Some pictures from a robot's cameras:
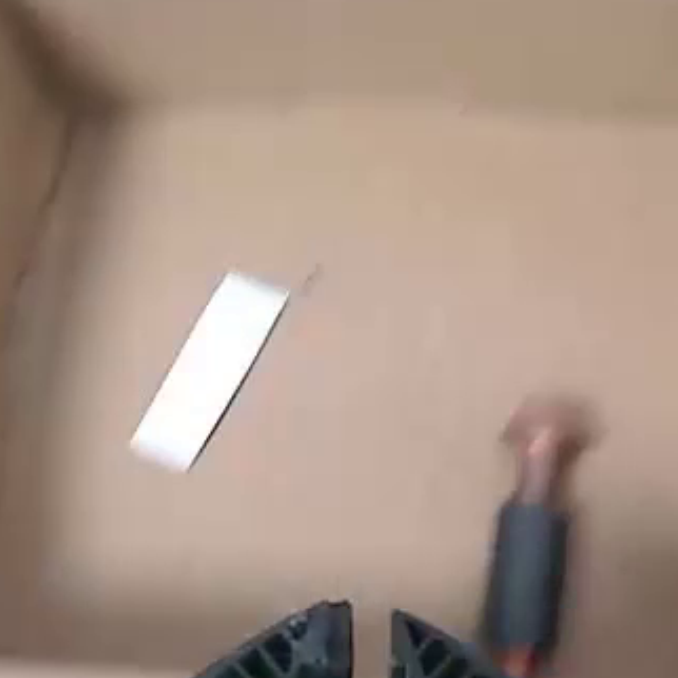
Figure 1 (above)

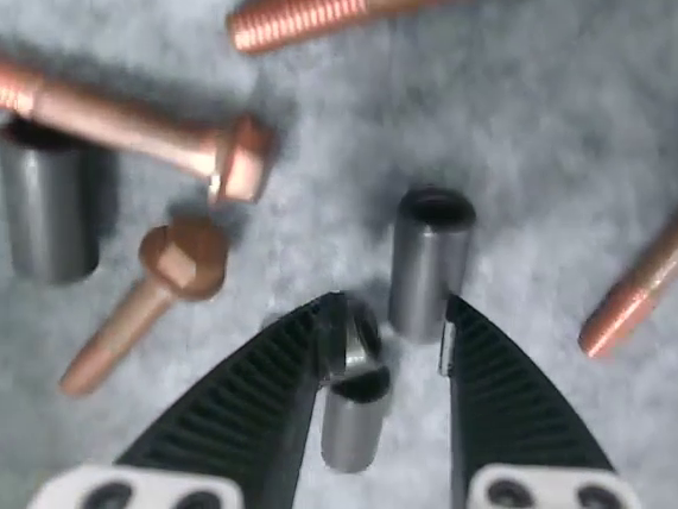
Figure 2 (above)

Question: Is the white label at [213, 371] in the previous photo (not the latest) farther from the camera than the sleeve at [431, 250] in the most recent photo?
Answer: yes

